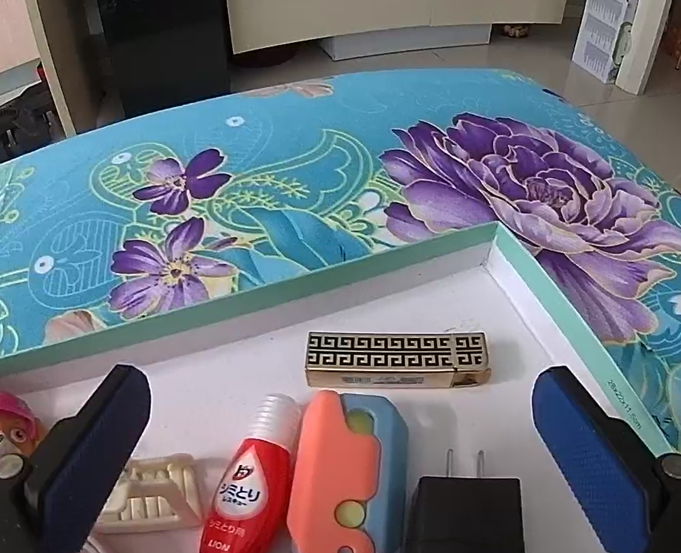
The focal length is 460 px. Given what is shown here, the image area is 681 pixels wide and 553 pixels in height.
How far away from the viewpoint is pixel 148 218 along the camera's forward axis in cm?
27.1

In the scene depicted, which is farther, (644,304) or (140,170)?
(140,170)

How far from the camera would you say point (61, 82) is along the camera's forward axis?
77.1cm

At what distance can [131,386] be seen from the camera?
9.7cm

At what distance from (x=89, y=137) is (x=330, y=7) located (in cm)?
106.9

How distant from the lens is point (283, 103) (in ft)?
1.13

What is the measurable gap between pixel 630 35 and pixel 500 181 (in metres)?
1.53

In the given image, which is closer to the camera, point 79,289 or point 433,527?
point 433,527

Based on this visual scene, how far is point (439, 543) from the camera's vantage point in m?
0.13

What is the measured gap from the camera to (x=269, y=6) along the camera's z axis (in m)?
1.08

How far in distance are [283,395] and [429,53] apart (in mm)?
1531

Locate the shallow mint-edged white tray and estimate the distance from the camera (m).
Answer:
[555,294], 0.199 m

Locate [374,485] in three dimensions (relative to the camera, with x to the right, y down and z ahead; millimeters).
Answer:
(12, 76, 153)

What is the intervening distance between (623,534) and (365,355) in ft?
0.46

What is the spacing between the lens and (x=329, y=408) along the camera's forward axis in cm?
17.2

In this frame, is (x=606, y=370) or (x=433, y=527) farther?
(x=606, y=370)

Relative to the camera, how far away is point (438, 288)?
0.24m

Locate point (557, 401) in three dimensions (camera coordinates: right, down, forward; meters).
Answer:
(0.051, 0.030, 0.095)
